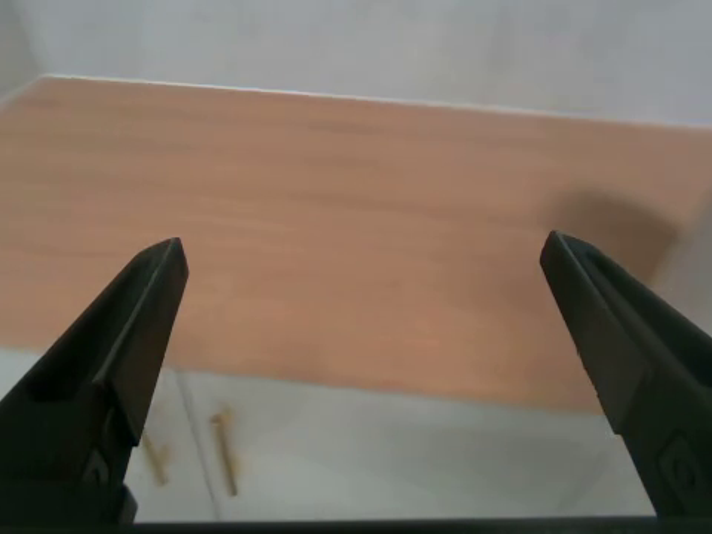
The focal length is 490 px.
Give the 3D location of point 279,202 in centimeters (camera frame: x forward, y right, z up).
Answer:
(57.3, -9.1, 7.8)

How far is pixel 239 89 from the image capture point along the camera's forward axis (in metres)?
0.842

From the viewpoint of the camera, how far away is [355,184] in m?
0.616

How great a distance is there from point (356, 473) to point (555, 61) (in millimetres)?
702

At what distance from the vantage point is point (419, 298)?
0.464m

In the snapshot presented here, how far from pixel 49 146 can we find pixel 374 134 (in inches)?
18.21

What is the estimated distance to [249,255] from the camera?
49.5 cm

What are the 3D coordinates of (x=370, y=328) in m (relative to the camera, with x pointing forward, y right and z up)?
(0.431, 0.013, -0.055)

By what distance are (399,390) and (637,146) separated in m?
0.636

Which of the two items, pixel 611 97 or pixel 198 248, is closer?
pixel 198 248

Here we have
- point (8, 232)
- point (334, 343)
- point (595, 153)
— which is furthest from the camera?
point (595, 153)

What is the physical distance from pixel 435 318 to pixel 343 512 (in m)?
0.297

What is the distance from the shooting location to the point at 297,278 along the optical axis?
0.473m

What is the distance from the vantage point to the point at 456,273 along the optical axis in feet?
1.632

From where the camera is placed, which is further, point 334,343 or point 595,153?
point 595,153

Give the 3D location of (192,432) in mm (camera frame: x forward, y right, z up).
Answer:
(464, -162, -163)

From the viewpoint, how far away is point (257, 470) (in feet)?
1.722

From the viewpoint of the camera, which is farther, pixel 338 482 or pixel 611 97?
pixel 611 97

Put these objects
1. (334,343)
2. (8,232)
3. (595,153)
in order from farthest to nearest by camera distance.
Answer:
(595,153) > (8,232) > (334,343)

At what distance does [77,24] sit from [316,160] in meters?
0.505

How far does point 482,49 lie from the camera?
78.8 centimetres

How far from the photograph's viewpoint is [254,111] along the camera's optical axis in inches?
30.16

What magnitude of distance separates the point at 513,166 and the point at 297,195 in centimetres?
31.5
